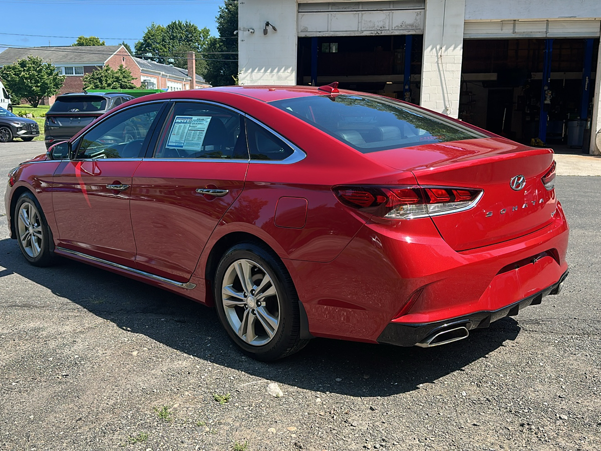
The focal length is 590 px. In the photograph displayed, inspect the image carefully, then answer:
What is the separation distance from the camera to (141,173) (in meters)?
4.10

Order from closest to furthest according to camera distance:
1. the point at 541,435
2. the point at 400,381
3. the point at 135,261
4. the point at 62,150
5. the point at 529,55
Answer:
1. the point at 541,435
2. the point at 400,381
3. the point at 135,261
4. the point at 62,150
5. the point at 529,55

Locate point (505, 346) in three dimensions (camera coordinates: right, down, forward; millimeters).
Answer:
(1273, 749, 3777)

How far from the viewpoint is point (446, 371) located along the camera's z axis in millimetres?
3415

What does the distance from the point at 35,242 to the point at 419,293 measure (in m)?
4.01

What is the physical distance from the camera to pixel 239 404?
3.02 m

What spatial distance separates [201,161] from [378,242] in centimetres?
143

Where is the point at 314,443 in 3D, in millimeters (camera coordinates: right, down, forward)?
(61, 978, 2680)

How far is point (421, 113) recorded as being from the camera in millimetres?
4232

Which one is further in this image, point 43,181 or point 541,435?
point 43,181

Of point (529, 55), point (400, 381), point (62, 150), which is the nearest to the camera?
point (400, 381)

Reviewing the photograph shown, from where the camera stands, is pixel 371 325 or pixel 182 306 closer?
pixel 371 325

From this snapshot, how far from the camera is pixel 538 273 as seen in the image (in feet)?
11.2

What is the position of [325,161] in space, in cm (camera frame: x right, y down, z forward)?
(13, -34, 315)

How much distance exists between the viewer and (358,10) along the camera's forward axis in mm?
19107

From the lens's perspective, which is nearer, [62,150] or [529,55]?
[62,150]

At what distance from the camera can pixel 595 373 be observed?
11.1 ft

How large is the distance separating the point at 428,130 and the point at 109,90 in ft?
64.8

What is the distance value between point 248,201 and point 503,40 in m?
25.3

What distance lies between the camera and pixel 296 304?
3246 millimetres

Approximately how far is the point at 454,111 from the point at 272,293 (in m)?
17.3

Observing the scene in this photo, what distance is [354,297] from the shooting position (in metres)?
3.03

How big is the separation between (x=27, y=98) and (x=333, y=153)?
6883cm
